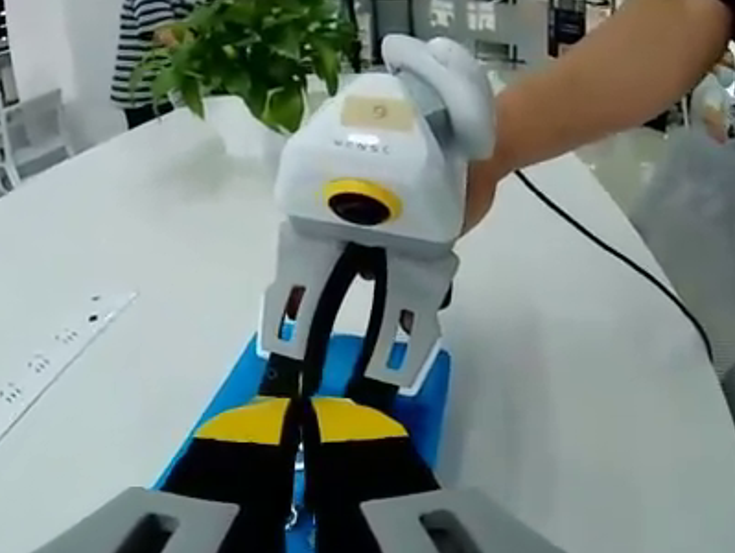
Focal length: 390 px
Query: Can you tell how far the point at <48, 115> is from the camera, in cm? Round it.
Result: The camera is 162 centimetres from the point at <48, 115>.
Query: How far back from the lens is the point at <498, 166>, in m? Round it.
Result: That's 0.21 metres.
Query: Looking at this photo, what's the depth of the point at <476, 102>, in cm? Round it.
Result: It's about 13 centimetres away.
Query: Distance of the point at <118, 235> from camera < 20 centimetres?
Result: No.
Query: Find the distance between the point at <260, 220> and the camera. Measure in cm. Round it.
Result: The depth is 47 centimetres.
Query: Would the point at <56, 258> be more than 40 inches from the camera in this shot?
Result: No.
